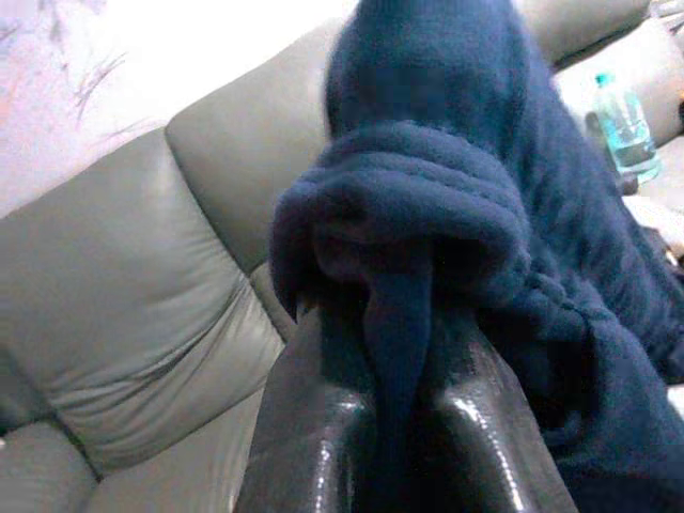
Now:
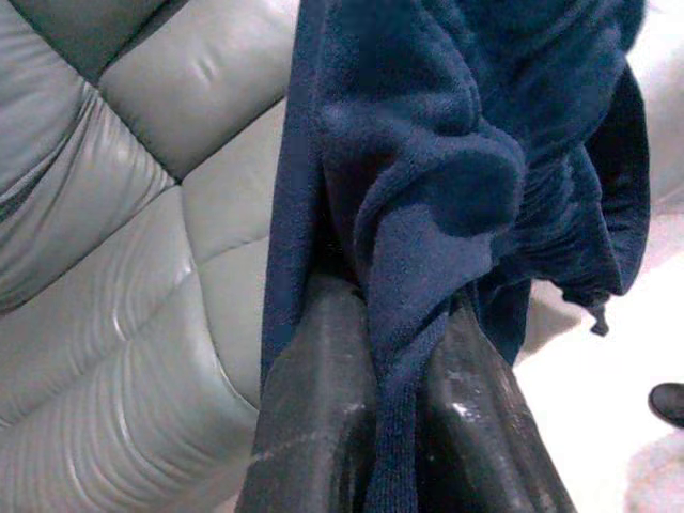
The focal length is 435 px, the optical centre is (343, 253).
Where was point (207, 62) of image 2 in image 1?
hidden
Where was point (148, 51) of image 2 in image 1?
hidden
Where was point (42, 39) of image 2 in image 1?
[220, 242]
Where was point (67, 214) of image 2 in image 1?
[202, 385]
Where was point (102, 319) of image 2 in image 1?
[215, 501]
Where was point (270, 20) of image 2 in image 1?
hidden
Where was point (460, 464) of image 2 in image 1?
on the gripper
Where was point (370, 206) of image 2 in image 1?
moved
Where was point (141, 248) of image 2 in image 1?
hidden
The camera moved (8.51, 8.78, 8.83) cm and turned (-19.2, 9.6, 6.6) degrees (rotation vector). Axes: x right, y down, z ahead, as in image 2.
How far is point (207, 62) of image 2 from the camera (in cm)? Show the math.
Same point in image 1: hidden, so can't triangulate
Depth ≈ 81.6 cm
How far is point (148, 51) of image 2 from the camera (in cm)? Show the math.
Same point in image 1: hidden, so can't triangulate
Depth ≈ 82.3 cm
